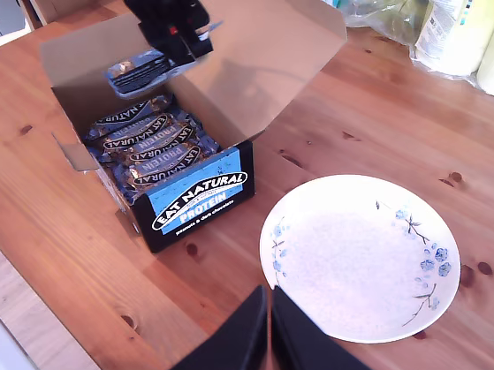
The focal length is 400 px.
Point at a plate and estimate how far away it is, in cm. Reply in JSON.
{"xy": [355, 247], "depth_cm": 43.2}
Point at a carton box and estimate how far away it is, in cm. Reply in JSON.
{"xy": [272, 44], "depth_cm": 45.2}
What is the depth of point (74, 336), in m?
0.390
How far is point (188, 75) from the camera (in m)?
0.497
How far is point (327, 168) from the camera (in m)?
0.516
